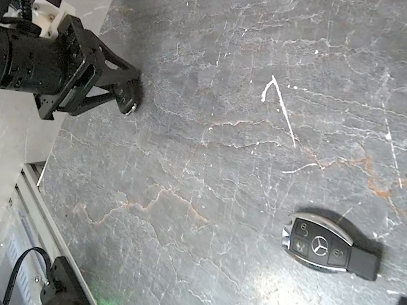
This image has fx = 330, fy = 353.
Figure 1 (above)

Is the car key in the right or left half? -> right
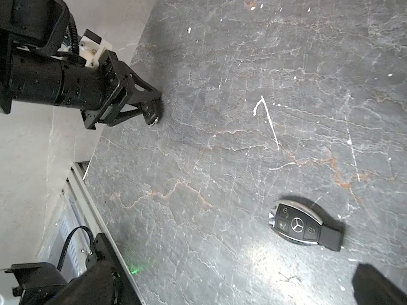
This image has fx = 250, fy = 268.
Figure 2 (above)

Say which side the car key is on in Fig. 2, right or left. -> right
